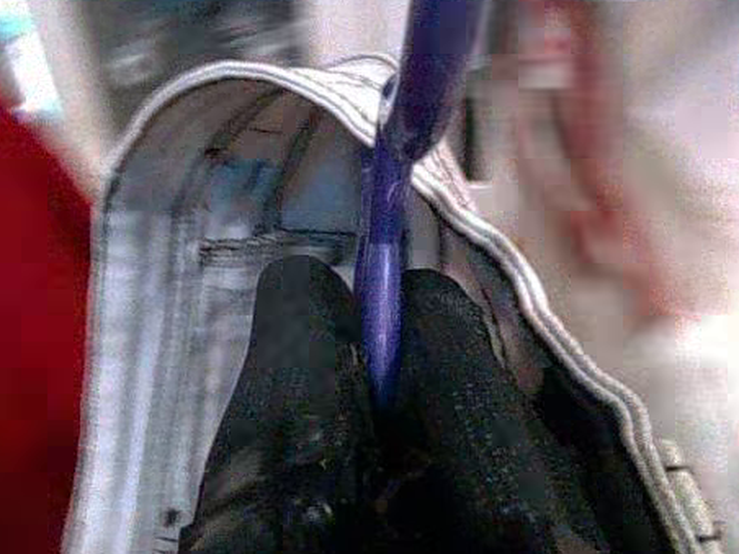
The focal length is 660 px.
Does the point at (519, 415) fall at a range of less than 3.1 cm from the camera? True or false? False
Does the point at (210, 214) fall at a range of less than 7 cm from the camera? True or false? False
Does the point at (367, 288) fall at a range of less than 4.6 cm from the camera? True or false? False
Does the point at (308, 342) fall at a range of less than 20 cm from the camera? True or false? True
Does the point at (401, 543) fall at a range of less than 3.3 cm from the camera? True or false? False
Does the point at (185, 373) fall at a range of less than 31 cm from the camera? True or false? True
